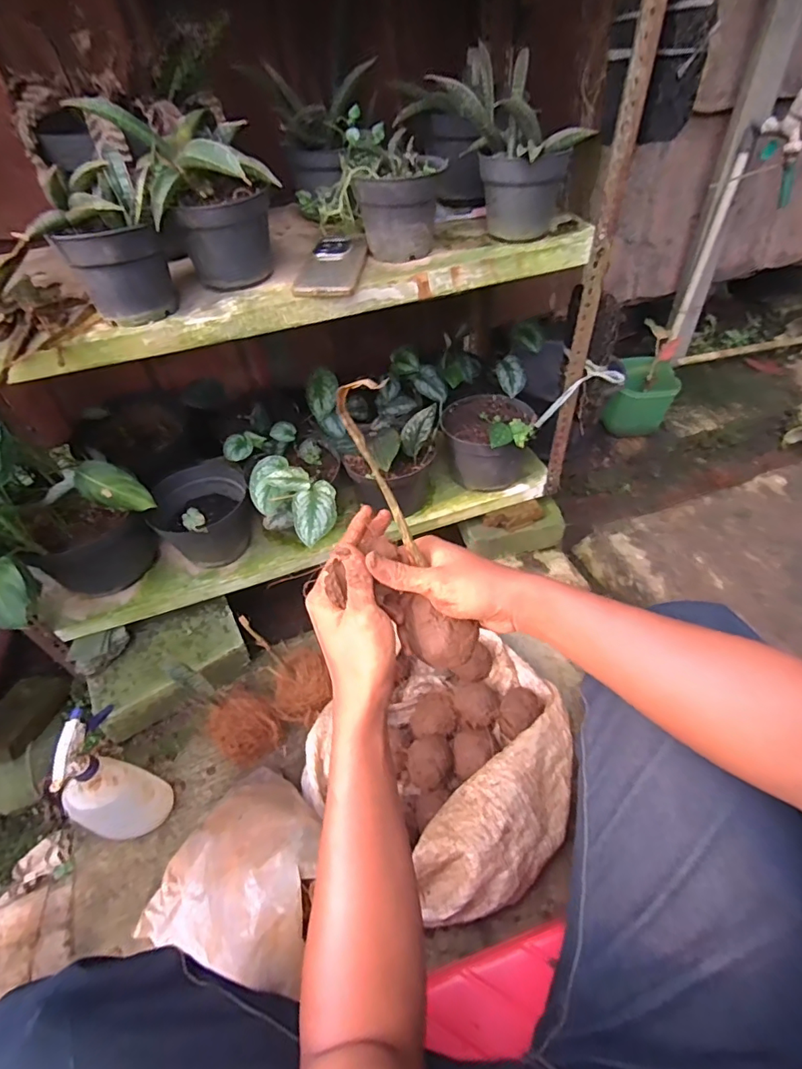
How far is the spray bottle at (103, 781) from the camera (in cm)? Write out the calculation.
Edge pixels: (69, 714), (155, 829)
True size: about 20.6 cm
Size in pixels = sqrt((155 - 69)^2 + (829 - 714)^2) = 144 px
Focal length: about 500 px
Distance = focal length * true size / size in pixels = 500 * 20.6 / 144 = 71.5 cm
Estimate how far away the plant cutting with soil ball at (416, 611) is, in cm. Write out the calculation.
Edge pixels: (337, 389), (453, 671)
True size: about 24.1 cm
Size in pixels = sqrt((453 - 337)^2 + (671 - 389)^2) = 305 px
Distance = focal length * true size / size in pixels = 500 * 24.1 / 305 = 39.5 cm
